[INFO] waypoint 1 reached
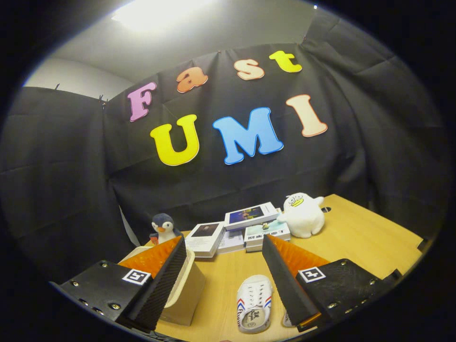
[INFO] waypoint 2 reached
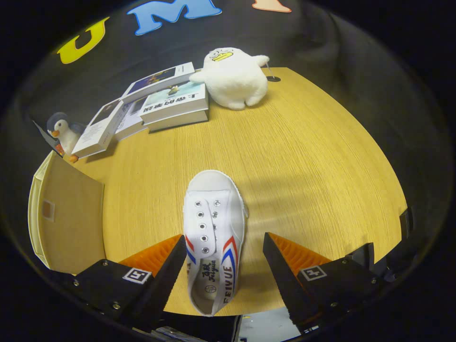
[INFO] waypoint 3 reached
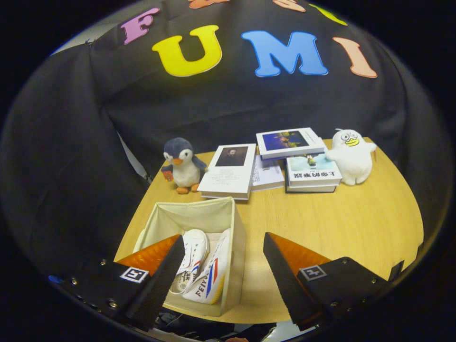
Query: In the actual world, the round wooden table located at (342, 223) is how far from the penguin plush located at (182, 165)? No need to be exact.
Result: About 55 cm.
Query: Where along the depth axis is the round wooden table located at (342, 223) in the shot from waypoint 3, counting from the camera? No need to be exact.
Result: About 33 cm.
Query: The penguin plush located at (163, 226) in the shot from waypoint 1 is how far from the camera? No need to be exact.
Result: About 58 cm.
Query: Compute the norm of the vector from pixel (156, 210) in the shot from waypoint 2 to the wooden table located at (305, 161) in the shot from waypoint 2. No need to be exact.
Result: About 29 cm.
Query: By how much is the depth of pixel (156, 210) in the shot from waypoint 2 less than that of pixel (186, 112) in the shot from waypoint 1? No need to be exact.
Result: 65 cm.
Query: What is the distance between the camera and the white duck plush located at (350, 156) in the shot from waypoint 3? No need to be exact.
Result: About 38 cm.
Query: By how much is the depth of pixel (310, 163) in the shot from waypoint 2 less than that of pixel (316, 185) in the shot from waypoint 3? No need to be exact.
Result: 16 cm.
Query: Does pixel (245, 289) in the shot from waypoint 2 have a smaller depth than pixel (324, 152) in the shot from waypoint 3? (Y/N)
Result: Y.
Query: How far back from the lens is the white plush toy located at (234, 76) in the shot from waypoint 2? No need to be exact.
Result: About 28 cm.
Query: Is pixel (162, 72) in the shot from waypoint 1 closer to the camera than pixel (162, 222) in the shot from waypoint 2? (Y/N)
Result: N.
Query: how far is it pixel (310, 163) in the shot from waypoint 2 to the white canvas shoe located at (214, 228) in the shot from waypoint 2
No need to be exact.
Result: About 21 cm.
